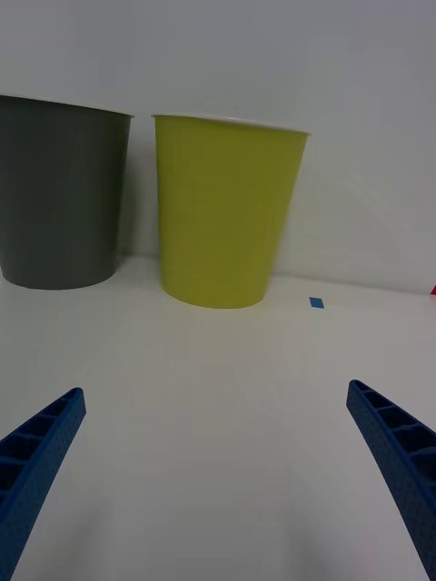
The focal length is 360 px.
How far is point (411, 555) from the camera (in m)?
0.20
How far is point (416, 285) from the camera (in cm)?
62.1
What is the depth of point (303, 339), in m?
0.43
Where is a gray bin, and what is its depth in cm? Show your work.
Pixel: (61, 184)
Edge pixels: (46, 288), (65, 105)
Span in pixels = sqrt((65 - 46)^2 + (288 - 105)^2) = 184 px
Physical span ≈ 22.6 cm
Depth = focal length * physical span / span in pixels = 360 * 22.6 / 184 = 44.2 cm
